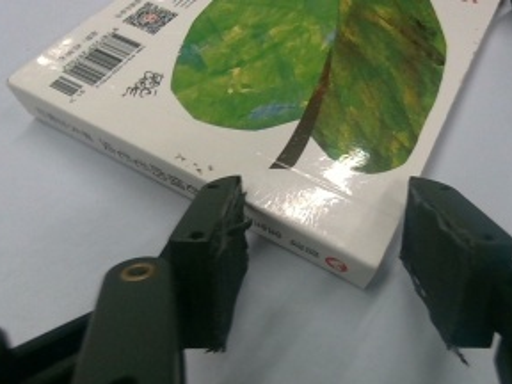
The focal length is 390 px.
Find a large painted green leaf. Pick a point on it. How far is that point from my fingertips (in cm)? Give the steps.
Where the fingertips would meet: at (335, 235), depth ≈ 11.2 cm
Large painted green leaf: at (306, 61), depth ≈ 13.3 cm
Ahead = object depth − fingertip depth = 13.3 − 11.2 = 2.1 cm
Right of the fingertips ≈ -0.8 cm
Down from the fingertips ≈ -5.9 cm
Straight-line distance = √(ahead² + right² + down²) = √(2.1² + (-0.8)² + (-5.9)²) = 6.3 cm
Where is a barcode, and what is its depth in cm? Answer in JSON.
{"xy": [96, 61], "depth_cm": 12.8}
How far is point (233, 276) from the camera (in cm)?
8.5
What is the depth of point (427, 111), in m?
0.13
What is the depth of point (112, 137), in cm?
11.6
